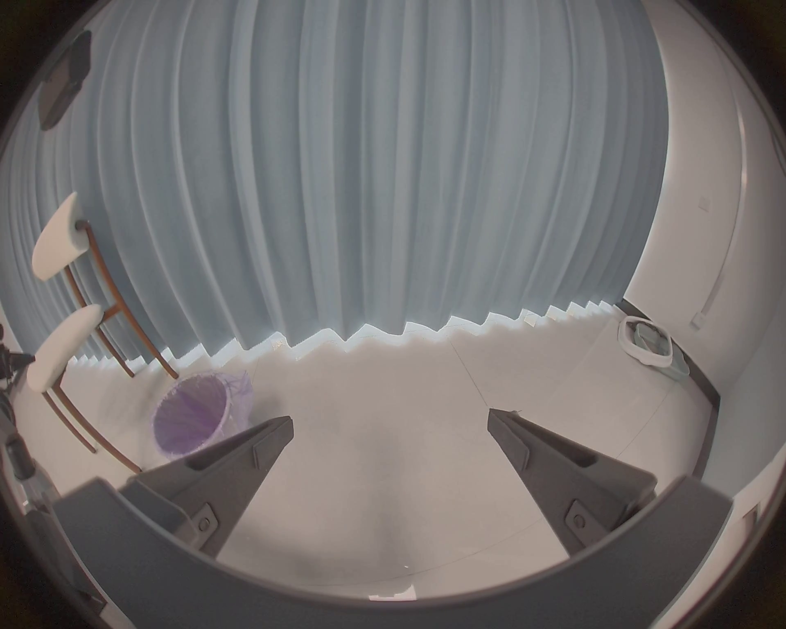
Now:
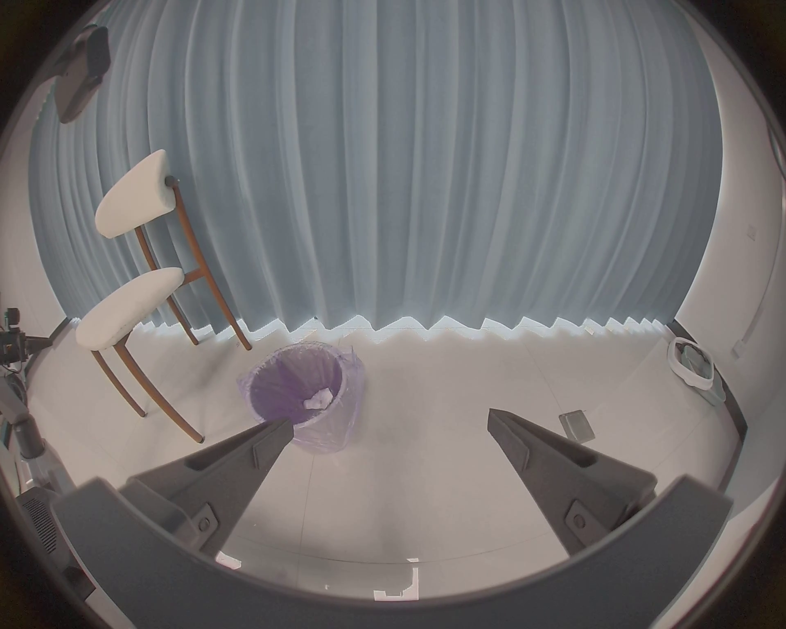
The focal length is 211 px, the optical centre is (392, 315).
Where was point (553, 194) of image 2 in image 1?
[459, 183]
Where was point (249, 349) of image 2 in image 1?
[176, 378]
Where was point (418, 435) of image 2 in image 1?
[330, 456]
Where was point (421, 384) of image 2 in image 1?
[335, 400]
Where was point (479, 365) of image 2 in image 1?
[400, 373]
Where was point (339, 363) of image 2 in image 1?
[227, 391]
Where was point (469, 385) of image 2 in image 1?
[387, 396]
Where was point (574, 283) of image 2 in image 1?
[501, 275]
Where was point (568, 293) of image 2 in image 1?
[495, 286]
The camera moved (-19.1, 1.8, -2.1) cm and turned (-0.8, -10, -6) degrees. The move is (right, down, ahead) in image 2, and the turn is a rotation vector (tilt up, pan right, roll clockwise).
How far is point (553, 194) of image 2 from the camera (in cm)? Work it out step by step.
In image 1: (459, 183)
Lens distortion: too large to triangulate
Depth ≈ 52.5 cm
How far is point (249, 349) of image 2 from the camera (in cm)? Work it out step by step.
In image 1: (176, 378)
Lens distortion: too large to triangulate
Depth ≈ 80.3 cm
